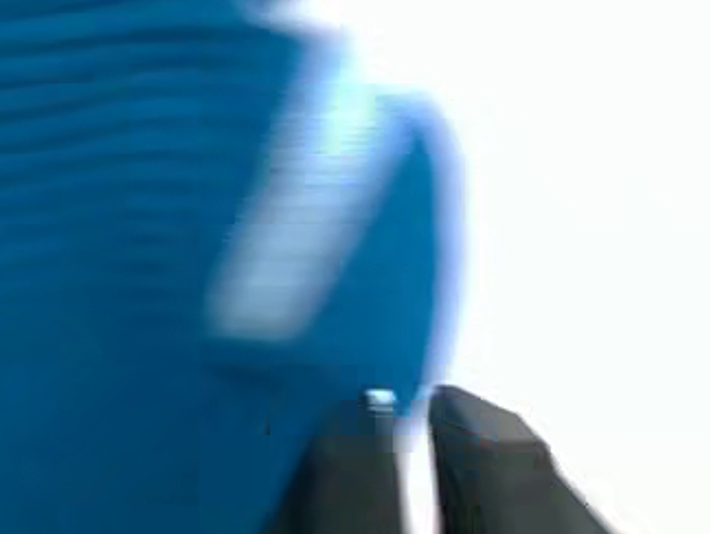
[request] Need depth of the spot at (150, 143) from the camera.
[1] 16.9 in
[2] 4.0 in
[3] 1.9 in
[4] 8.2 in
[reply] 2
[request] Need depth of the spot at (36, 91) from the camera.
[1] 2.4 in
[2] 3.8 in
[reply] 2
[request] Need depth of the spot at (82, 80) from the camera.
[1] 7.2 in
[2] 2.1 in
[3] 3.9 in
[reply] 3
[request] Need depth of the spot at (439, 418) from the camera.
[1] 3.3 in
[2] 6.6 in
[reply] 1
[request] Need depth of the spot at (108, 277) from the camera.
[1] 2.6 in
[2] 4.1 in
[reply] 2
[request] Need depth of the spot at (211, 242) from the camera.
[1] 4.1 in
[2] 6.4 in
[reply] 1
